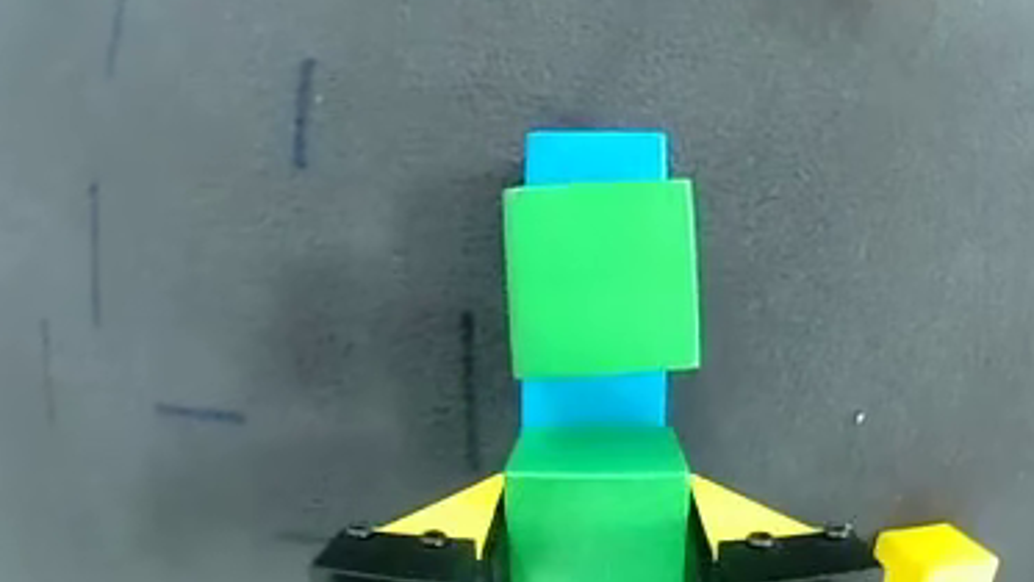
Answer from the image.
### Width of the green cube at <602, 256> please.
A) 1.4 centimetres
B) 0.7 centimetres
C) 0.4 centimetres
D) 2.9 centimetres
D) 2.9 centimetres

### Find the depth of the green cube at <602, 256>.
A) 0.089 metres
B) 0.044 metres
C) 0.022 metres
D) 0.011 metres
A) 0.089 metres

